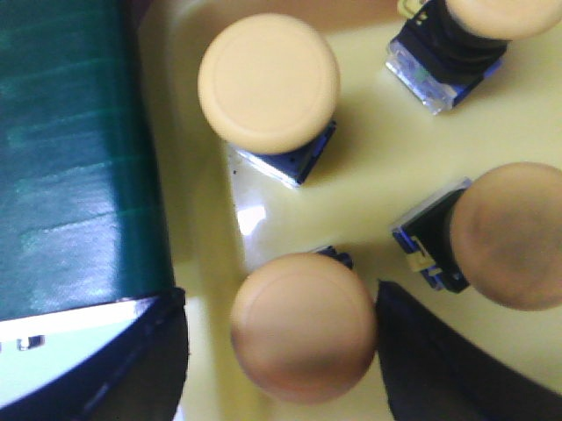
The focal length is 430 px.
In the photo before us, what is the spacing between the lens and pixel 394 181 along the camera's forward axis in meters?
0.19

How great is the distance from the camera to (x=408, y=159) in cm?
19.1

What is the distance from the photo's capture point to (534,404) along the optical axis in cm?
6.2

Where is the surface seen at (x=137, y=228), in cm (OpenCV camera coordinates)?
(-4.0, 0.8, 12.3)

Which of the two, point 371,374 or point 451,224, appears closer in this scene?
point 451,224

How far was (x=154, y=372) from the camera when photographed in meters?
0.09

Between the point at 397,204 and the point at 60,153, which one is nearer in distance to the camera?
the point at 60,153

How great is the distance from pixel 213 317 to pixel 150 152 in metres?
0.07

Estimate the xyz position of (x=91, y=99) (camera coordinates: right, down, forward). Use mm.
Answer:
(-54, -29, 125)

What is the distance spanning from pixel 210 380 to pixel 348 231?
8.2 cm

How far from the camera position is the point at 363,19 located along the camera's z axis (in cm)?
19.1

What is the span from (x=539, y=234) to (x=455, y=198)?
4.1 cm

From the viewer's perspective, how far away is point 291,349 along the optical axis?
109 mm

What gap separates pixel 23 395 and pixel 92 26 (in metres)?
0.16

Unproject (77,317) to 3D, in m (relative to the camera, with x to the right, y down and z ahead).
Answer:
(-0.055, 0.032, 0.119)

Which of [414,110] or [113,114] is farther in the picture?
[414,110]

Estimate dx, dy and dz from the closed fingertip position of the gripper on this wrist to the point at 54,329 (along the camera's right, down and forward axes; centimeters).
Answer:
(-6.4, 0.3, 0.2)

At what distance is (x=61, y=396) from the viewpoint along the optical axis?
6.8 centimetres

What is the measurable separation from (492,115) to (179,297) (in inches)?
6.24

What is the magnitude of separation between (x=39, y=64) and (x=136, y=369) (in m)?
0.10

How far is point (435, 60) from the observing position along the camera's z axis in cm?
16.2

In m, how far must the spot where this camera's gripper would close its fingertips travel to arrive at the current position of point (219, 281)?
0.06

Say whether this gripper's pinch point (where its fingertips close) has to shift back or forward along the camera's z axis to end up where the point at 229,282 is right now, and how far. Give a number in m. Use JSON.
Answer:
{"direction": "forward", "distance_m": 0.064}

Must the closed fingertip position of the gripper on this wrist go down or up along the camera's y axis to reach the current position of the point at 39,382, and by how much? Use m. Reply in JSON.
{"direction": "down", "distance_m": 0.047}

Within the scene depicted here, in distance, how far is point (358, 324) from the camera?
10.8cm
